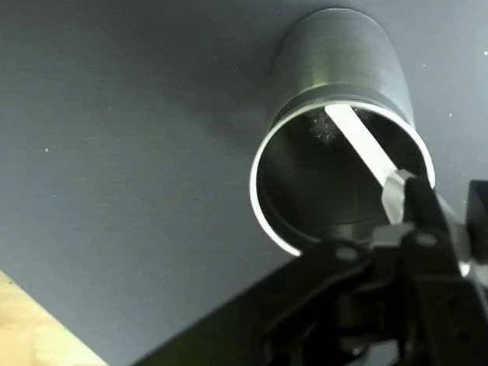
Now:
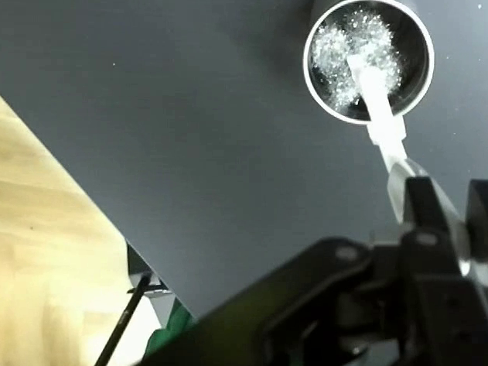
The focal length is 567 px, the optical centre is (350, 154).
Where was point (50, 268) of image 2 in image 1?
[34, 323]
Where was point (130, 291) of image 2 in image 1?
hidden
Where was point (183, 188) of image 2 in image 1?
[145, 283]
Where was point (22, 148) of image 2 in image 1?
out of view
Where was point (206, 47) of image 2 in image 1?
[155, 123]
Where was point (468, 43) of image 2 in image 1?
[474, 97]
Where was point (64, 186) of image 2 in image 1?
hidden
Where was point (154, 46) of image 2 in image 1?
[92, 126]
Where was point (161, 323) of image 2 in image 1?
out of view
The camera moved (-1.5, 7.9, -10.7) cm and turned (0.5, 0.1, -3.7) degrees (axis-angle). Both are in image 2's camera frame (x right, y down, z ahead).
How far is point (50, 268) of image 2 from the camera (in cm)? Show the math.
Same point in image 1: (34, 323)
Lens distortion: small
With the camera's turn undone = (34, 323) rotated by (-0.5, -0.1, 3.7) degrees = (21, 308)
Parallax in y = 308 − 268 = 40 px
Pixels from centre = 308 − 154 = 154 px
Depth = (focal length × move down − pixels from centre × move ahead) / parallax = (567 × 7.9 − 154 × (-10.7)) / 40 = (4479.3 − (-1647.8)) / 40 = 6127.1 / 40 = 153.2 cm
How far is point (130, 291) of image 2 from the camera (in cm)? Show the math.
Same point in image 1: hidden, so can't triangulate
Depth ≈ 156.6 cm
